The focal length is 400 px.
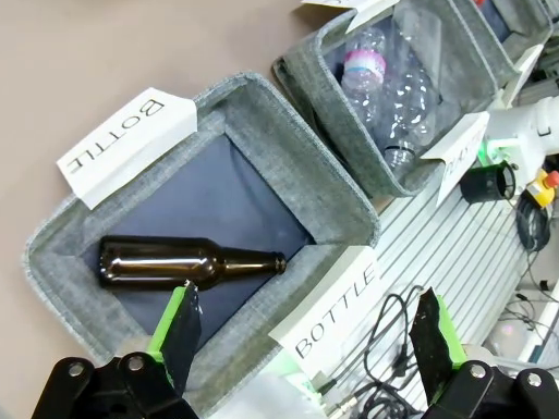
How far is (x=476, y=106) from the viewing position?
0.55m

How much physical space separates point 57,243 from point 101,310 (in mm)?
81

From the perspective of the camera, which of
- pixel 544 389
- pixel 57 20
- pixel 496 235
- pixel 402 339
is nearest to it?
pixel 544 389

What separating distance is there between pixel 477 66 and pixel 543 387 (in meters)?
0.57

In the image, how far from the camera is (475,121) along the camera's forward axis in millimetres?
503

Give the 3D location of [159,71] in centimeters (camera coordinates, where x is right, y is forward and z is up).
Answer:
(-13.7, 41.8, 15.8)

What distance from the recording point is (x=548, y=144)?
73.1 cm

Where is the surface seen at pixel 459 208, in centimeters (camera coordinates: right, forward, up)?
(38.7, 79.3, 0.2)

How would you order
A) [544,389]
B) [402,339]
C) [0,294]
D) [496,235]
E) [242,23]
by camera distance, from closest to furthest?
[544,389], [0,294], [242,23], [402,339], [496,235]

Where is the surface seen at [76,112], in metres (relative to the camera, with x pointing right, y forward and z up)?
(-0.218, 0.379, 0.104)

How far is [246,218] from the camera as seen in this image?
446 mm

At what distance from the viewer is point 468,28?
0.50 meters

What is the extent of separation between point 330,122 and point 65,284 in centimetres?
33.0

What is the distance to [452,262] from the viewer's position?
2.552 feet

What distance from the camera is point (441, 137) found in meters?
0.53

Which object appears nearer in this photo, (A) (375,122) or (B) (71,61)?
(B) (71,61)

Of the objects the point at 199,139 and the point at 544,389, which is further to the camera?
the point at 199,139

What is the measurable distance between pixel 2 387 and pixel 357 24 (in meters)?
0.61

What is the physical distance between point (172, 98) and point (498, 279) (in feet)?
2.78

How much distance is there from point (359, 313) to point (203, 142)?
0.25 m

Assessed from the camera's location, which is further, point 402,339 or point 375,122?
point 402,339

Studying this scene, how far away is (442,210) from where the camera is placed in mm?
770

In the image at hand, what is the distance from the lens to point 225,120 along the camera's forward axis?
0.43 meters
